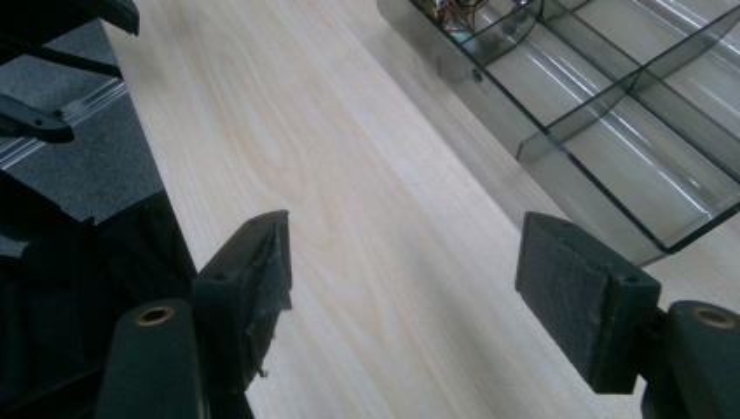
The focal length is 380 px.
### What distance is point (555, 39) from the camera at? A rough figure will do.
20 cm or so.

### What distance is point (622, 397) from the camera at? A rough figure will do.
13 cm or so.

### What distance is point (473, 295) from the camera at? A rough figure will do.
16 cm or so.

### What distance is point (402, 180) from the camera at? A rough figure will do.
19 cm or so.

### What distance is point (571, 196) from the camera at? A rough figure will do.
15 cm or so.

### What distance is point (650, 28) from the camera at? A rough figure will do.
19 cm or so.

